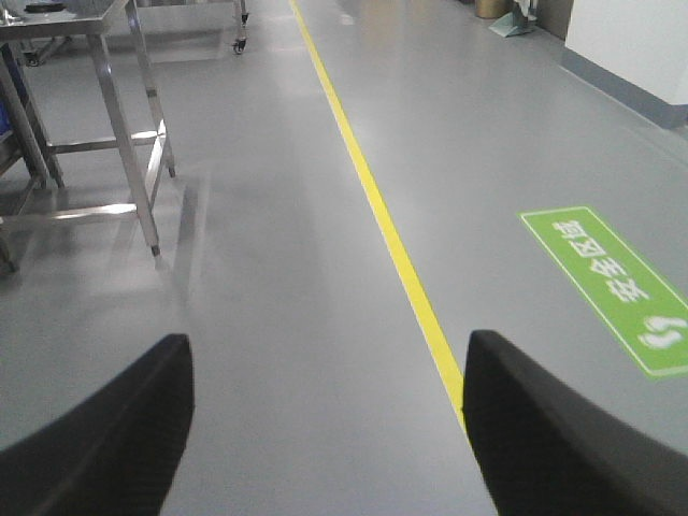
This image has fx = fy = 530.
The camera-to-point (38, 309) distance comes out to 1.6 m.
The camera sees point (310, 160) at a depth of 2.4 m.
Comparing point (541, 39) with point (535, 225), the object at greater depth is point (541, 39).
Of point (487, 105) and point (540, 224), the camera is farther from point (487, 105).
